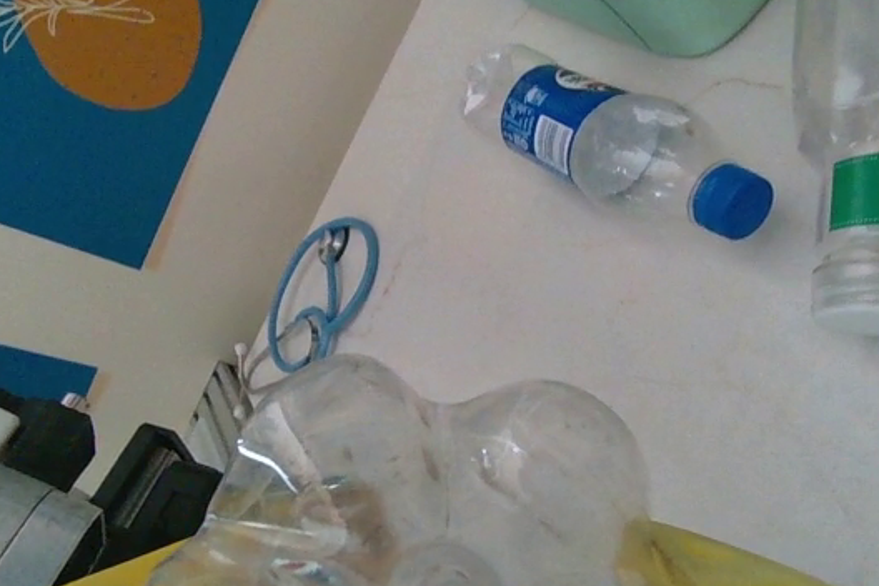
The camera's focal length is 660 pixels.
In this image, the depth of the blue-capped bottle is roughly 0.33 m.
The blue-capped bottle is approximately 0.06 m in width.
